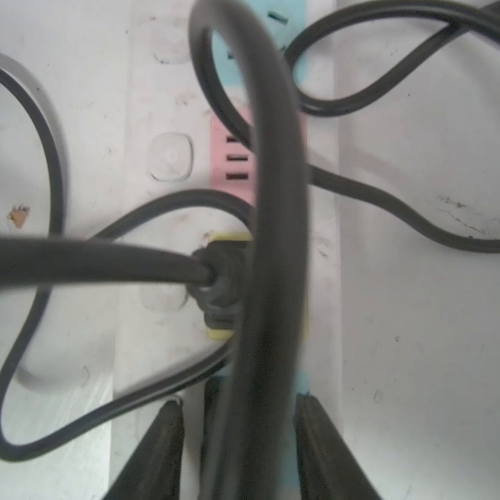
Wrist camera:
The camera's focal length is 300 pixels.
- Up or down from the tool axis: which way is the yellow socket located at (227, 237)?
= up
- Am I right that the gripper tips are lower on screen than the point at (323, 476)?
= no
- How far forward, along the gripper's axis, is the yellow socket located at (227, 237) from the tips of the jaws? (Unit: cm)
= 3.3
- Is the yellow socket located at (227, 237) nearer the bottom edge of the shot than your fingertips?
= no
